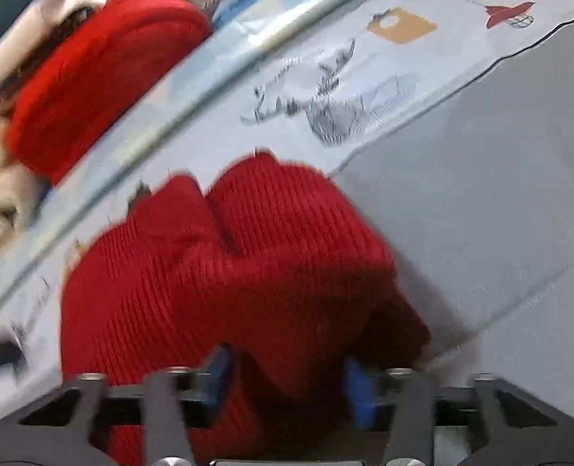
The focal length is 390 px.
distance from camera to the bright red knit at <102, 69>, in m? Estimated at 0.764 meters.
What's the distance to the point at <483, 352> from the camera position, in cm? That's 19.9 centimeters.
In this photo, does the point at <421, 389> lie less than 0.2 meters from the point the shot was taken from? yep
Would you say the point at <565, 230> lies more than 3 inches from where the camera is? yep
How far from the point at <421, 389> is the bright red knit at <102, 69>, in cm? Around 90.4 centimeters.
